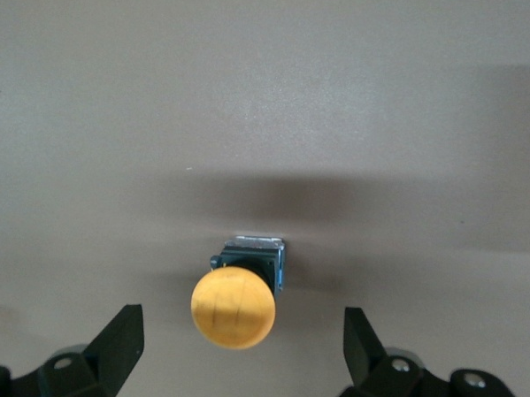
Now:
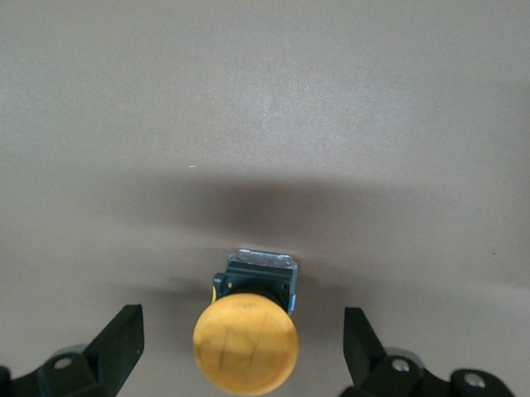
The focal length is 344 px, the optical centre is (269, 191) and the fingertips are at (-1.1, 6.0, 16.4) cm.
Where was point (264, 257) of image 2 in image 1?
[256, 241]
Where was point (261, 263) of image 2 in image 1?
[252, 246]
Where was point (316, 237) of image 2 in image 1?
[301, 221]
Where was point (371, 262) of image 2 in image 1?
[351, 238]
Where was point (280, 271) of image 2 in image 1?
[267, 251]
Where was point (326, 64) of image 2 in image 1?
[295, 68]
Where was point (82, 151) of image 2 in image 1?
[97, 164]
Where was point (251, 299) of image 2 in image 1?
[233, 270]
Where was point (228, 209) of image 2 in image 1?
[223, 203]
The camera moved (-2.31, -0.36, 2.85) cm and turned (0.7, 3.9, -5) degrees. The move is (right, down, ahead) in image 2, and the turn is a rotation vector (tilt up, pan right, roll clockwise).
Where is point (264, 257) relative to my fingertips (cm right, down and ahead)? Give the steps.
Same point in image 1: (256, 241)
Lens distortion: small
Without the rotation = (256, 241) rotated by (-0.7, -3.9, 5) degrees = (228, 243)
Parallax in x = 228 - 264 = -36 px
Pixels from centre = 228 - 269 = -41 px
Depth = (focal length × move right - pixels from centre × move ahead) / parallax = (344 × (-2.31) - (-41) × 2.85) / (-36) = (-794.64 - (-116.85)) / (-36) = -677.79 / (-36) = 18.8 cm
Right of the camera = (x - centre x) × depth / focal length = (264 - 269) × 18.8 / 344 = -0.3 cm
Down from the camera = (y - centre y) × depth / focal length = (257 - 191) × 18.8 / 344 = 3.6 cm
From the fingertips = (right, down, depth) - fingertips = (-0.3, 3.6, 18.8) - (-1.1, 6.0, 16.4) = (0.8, -2.4, 2.4) cm
Would the fingertips close on that exact spot? no
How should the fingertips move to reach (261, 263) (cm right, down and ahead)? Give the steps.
Same point in image 1: (252, 246)
Lens distortion: small
Without the rotation = (252, 246) rotated by (-0.7, -3.9, 5) degrees = (223, 248)
Parallax in x = 223 - 261 = -38 px
Pixels from centre = 223 - 269 = -46 px
Depth = (focal length × move right - pixels from centre × move ahead) / parallax = (344 × (-2.31) - (-46) × 2.85) / (-38) = (-794.64 - (-131.1)) / (-38) = -663.54 / (-38) = 17.5 cm
Right of the camera = (x - centre x) × depth / focal length = (261 - 269) × 17.5 / 344 = -0.4 cm
Down from the camera = (y - centre y) × depth / focal length = (263 - 191) × 17.5 / 344 = 3.7 cm
From the fingertips = (right, down, depth) - fingertips = (-0.4, 3.7, 17.5) - (-1.1, 6.0, 16.4) = (0.7, -2.3, 1.1) cm
Would the fingertips close on that exact spot? no
